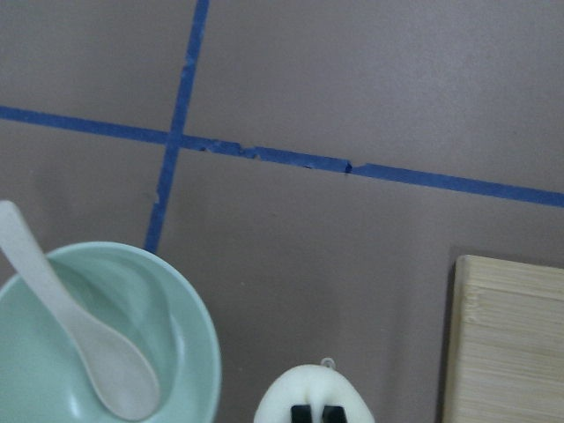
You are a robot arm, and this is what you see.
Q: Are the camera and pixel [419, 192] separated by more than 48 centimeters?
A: Nope
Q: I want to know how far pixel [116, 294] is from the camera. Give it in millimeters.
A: 261
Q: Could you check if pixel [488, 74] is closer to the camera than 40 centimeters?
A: Yep
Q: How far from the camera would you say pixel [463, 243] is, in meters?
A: 0.274
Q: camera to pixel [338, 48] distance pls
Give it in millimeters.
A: 302
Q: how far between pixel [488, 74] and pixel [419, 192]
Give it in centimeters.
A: 10.2
